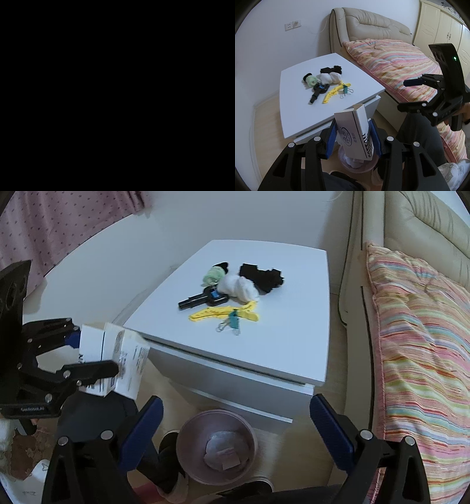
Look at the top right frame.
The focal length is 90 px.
Which is nearer to us in this shot, the nightstand at pixel column 294, row 103 or the white cotton-swab box at pixel column 357, row 132? Tell me briefly.
Answer: The white cotton-swab box.
When you look at this picture and think about how far things are from the camera, which would you say is nearer, the striped quilt at pixel column 404, row 66 or the yellow strip at pixel column 333, row 91? Tell me briefly.
Answer: The yellow strip is in front.
Which is farther from the spot the photo was taken from, the spot at column 369, row 23 or the spot at column 406, row 117? Tell me briefly.
Answer: It's the spot at column 369, row 23.
Find which of the spot at column 359, row 172 and the spot at column 422, row 129 lies farther from the camera. Tell me briefly.
Answer: The spot at column 359, row 172, it's more distant.
